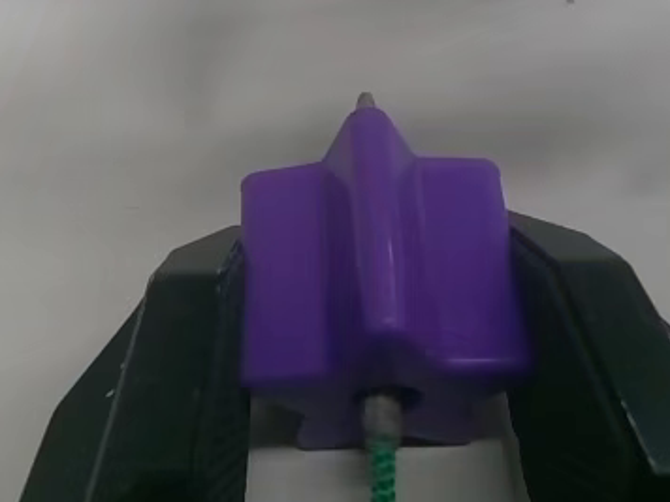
the surface at <134, 162> distance to camera - 12.3 cm.
depth offset the surface at <300, 94> relative to the surface at <413, 318> - 5.9 cm.
more remote of the surface at <578, 151> and the surface at <486, 237> - The surface at <578, 151>.
camera-to-surface at <6, 109> distance - 13.1 cm.
Euclidean the surface at <300, 94>–the surface at <413, 318> - 7.0 cm.
measured depth of the surface at <382, 298> - 7.2 cm.
